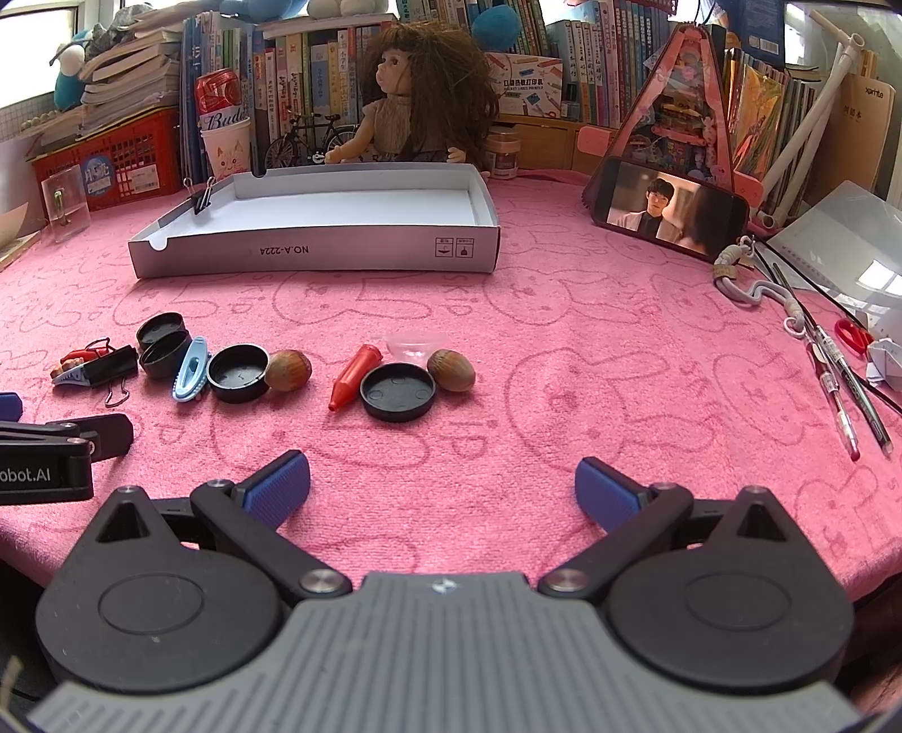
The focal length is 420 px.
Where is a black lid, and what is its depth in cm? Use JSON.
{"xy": [396, 393], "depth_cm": 19.3}
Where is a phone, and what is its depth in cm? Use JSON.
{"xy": [693, 217], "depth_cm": 35.9}
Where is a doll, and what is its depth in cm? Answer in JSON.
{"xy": [427, 87], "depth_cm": 41.8}
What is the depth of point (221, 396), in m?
0.18
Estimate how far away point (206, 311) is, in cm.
24.6
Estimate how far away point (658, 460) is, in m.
0.17
